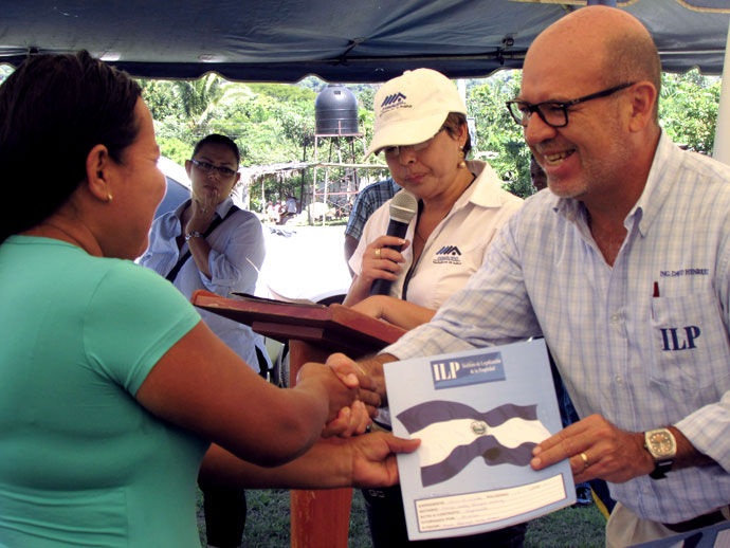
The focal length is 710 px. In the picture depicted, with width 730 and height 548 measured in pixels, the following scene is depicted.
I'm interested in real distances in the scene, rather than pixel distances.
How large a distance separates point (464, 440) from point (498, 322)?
73cm

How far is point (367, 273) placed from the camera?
3184 millimetres

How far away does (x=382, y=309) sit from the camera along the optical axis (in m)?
3.02

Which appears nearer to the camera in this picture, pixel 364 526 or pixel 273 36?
pixel 364 526

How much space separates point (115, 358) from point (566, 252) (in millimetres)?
1493

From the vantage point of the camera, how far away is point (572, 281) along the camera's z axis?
228 cm

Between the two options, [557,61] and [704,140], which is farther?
[704,140]

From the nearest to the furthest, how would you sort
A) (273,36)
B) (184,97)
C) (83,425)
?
(83,425) → (273,36) → (184,97)

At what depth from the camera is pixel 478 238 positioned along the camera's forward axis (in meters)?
3.12

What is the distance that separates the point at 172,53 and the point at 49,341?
234 inches

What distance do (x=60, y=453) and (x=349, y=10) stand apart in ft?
16.4

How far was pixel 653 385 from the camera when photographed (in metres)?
2.07

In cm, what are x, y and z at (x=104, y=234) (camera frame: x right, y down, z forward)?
(-59, -9, 160)

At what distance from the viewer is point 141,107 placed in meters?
1.66

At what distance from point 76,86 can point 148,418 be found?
715 mm

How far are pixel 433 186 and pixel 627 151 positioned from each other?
1.23m

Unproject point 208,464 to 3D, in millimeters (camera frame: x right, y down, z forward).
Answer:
(-442, 541, 2016)

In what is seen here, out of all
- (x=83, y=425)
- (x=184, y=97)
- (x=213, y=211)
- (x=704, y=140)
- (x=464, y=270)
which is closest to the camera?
(x=83, y=425)

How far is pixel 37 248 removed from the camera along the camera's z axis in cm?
150

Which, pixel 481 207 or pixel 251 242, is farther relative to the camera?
pixel 251 242

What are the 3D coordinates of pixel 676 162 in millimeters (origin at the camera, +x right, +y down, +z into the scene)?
(934, -335, 2133)

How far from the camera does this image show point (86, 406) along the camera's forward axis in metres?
1.43

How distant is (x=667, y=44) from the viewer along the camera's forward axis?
7352 mm
